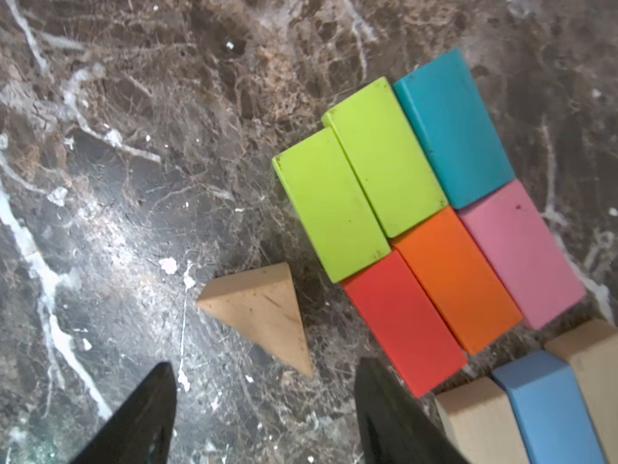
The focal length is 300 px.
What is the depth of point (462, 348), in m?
0.15
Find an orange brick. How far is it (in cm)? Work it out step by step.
Location: (441, 253)
Opposite edges: (420, 224), (497, 337)
Apparent span = √((497 − 420)² + (337 − 224)²) = 137 px
Physical span ≈ 6.1 cm
Distance from the camera = focal length × physical span ÷ apparent span = 300 × 6.1 ÷ 137 = 13.4 cm
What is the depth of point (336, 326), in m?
0.15
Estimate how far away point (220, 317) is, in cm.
12.4
